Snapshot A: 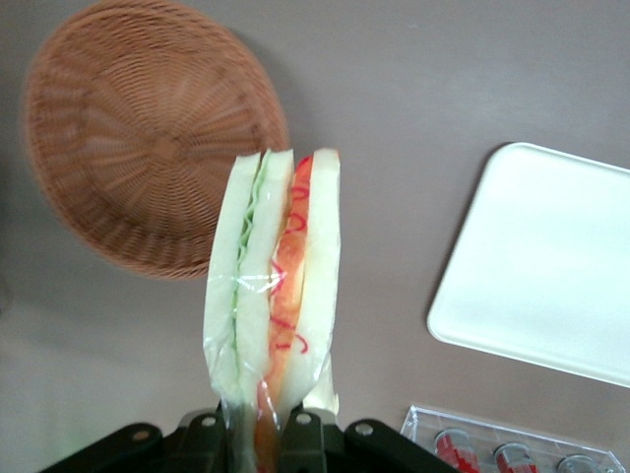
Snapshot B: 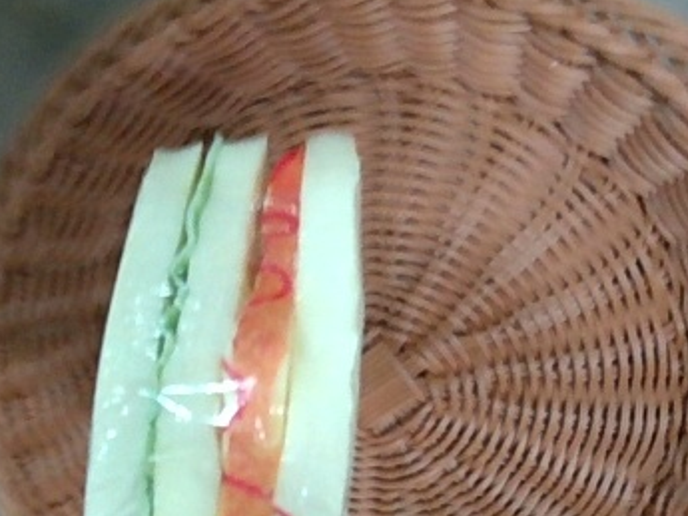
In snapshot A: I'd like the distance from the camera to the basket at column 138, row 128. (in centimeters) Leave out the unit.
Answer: 44.1
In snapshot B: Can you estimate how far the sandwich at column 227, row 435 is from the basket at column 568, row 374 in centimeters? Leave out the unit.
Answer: 17.5
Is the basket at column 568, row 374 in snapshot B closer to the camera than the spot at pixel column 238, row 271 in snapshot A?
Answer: no
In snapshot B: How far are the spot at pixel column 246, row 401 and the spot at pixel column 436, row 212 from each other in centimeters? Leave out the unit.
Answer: 15.4
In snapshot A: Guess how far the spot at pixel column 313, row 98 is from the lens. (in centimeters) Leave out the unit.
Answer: 42.8
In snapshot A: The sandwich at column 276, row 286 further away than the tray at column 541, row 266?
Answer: no
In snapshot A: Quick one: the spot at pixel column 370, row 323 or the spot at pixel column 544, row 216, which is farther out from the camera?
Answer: spot at pixel column 370, row 323
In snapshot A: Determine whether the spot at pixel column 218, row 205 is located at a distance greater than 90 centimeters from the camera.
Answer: no
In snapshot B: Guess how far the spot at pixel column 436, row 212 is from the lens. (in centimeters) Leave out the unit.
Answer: 27.1
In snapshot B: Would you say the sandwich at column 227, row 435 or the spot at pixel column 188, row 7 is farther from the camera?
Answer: spot at pixel column 188, row 7
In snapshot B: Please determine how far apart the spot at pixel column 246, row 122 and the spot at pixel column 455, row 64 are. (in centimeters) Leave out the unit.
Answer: 7.5
